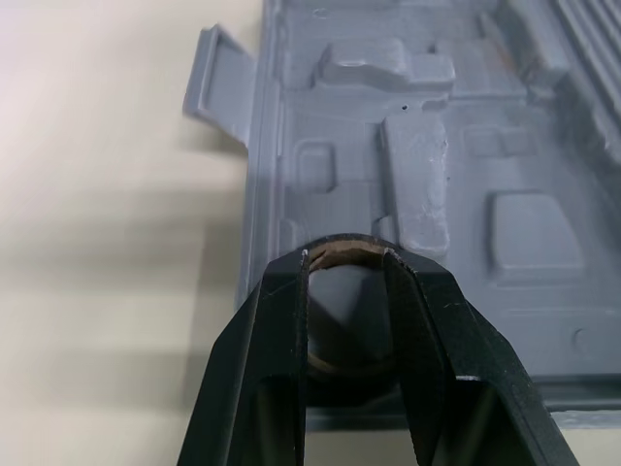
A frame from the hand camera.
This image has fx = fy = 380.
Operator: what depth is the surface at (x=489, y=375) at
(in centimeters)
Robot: It's roughly 6 centimeters from the lens.
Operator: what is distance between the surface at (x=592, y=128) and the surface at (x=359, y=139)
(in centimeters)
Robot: I'd say 8 centimeters.
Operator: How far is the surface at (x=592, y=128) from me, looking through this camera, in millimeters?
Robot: Roughly 127 millimeters.
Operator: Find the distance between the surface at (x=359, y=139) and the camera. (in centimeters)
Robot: About 13 centimeters from the camera.
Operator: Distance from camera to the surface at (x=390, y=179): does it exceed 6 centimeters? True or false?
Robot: true
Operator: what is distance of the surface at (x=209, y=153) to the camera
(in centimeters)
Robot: Estimated at 14 centimeters.
